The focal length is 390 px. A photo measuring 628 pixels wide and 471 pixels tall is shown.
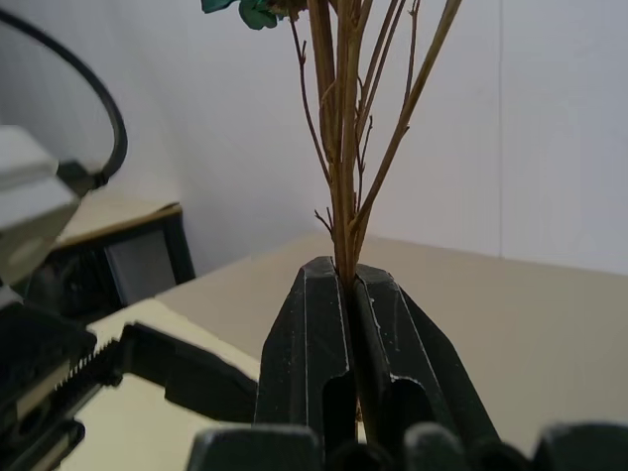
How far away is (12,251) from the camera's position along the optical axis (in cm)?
11.0

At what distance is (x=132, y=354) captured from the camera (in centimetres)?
15.0

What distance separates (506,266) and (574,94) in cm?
23.8

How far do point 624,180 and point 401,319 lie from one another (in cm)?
51.9

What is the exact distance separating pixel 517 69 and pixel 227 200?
27.74 inches

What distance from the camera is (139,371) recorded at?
0.501 ft

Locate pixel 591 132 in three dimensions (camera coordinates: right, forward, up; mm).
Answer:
(327, 460, 122)

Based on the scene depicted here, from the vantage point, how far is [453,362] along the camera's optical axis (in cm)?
6.4

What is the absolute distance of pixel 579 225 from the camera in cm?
49.7

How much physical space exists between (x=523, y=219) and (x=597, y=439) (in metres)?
0.561

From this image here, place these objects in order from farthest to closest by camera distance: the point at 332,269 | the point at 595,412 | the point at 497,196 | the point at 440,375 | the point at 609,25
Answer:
the point at 497,196
the point at 609,25
the point at 595,412
the point at 332,269
the point at 440,375

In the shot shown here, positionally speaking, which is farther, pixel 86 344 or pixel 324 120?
pixel 86 344

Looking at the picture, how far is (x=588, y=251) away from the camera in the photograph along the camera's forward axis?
1.642 feet

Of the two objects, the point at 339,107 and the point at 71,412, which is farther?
the point at 71,412

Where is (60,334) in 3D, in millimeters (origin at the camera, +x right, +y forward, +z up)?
(-82, 123, -32)

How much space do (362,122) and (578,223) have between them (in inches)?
20.85

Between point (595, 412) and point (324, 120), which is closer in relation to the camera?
point (324, 120)

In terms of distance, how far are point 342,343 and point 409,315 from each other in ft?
0.046

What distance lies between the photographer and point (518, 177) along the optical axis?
1.747ft

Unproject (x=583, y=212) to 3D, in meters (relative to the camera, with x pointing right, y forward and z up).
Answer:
(0.339, 0.490, 0.029)

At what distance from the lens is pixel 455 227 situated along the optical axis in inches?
24.23

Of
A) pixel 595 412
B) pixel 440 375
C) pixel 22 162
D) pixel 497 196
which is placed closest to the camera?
pixel 440 375

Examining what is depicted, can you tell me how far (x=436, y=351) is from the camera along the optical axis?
0.065 meters
